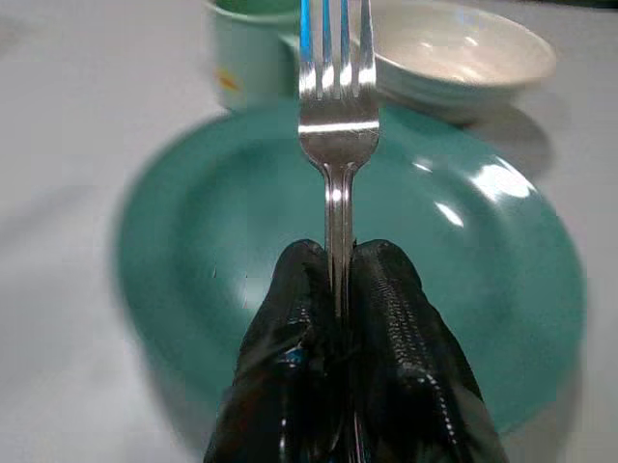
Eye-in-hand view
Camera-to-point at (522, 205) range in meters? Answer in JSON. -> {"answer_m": 0.222}
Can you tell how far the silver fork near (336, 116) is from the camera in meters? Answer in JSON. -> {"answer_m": 0.117}
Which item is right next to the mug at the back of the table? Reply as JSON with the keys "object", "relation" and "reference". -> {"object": "bowl", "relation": "next to", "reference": "mug"}
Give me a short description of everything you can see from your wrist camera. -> Two black gripper fingers hold a silver fork upright in front of a green plate on a pale surface. Behind the plate are a light green mug with a small orange-yellow mark and a bowl with a whitish inside. The background is slightly blurry, and light reflects off the plate's glossy rim.
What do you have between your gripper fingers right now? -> A metal fork
